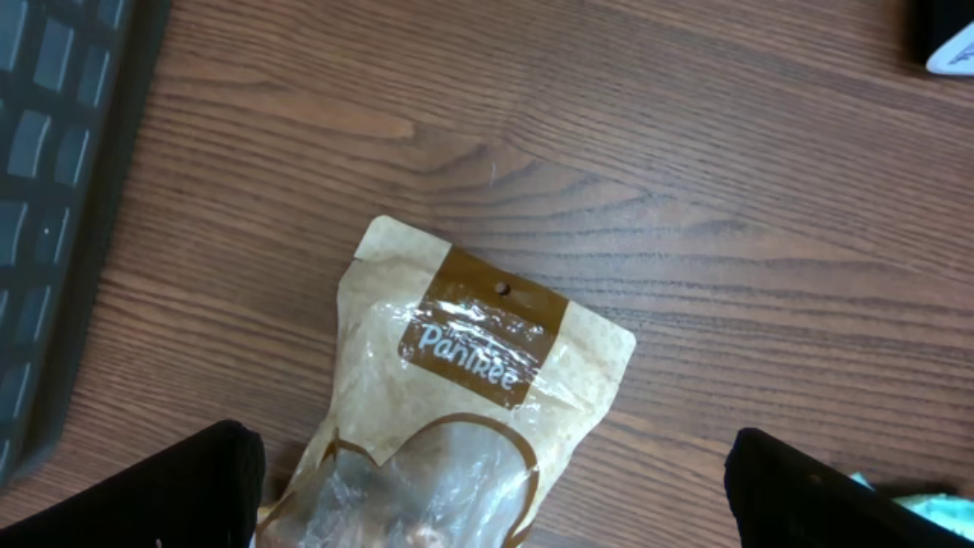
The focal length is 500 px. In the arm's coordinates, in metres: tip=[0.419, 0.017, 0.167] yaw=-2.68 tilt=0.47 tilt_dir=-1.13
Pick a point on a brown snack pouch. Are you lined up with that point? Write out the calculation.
Brown snack pouch: at (481, 366)
Spot straight below the gripper: (484, 345)
Error right in the picture ≈ -0.002 m
Error up in the picture ≈ -0.010 m
Picture right, in the arm's axes = (cos(yaw), sin(yaw)) = (cos(-2.68), sin(-2.68)) = (-0.895, -0.445)
Picture up, in the arm's axes = (-sin(yaw), cos(yaw)) = (0.445, -0.895)
Move = error right × picture right + error up × picture up = -0.002 × (-0.895, -0.445) + (-0.010) × (0.445, -0.895) = (-0.003, 0.010) m
Goal = tip + move = (0.419, 0.017) + (-0.003, 0.010) = (0.416, 0.027) m
Distance to move = √((-0.003)² + 0.010²) = 0.010 m
Lined up (within 0.02 m)? 0.010 < 0.02, so yes
